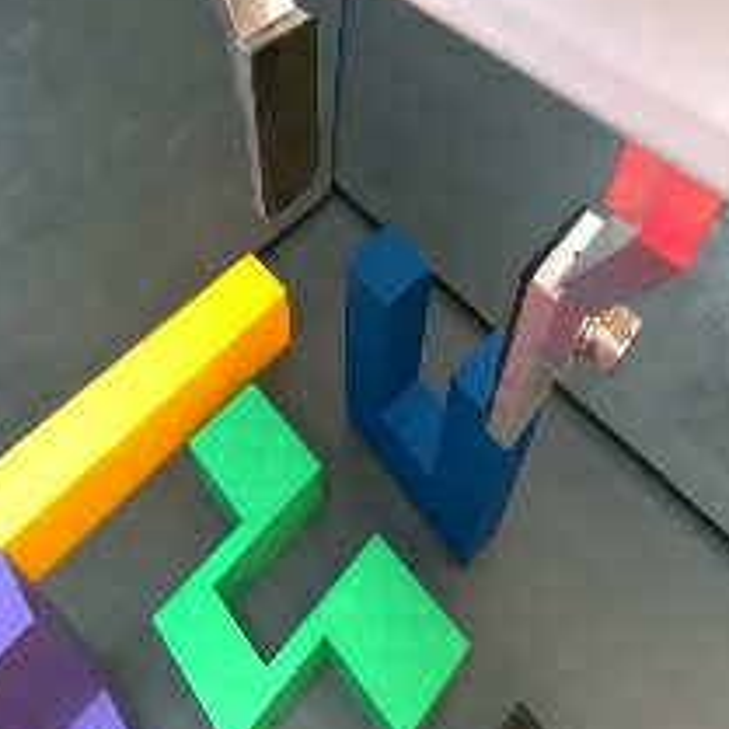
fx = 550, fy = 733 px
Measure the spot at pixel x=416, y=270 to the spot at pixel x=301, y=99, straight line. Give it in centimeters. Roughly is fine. About 13 cm.
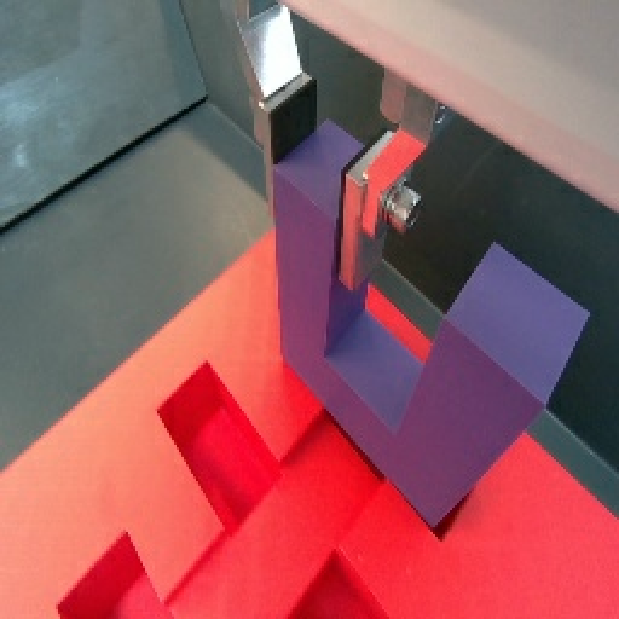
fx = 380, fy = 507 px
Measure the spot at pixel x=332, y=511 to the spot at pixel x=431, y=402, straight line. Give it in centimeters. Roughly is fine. About 8 cm.
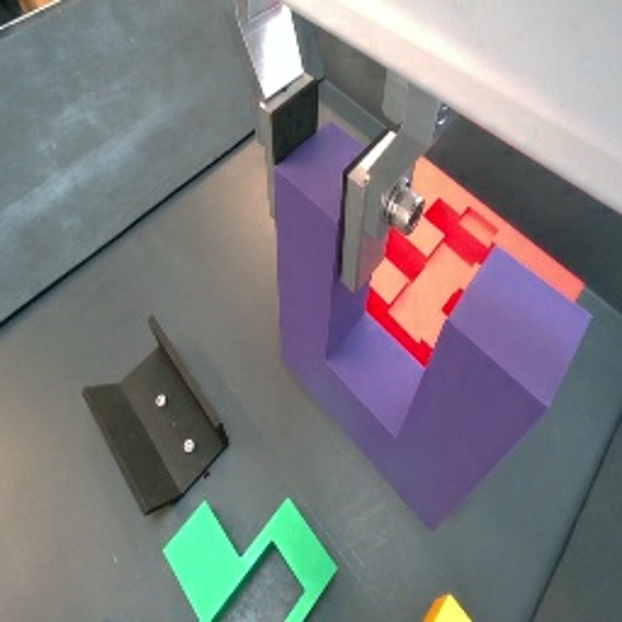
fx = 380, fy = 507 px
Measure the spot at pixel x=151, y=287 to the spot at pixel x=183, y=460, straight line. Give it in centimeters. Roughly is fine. About 17 cm.
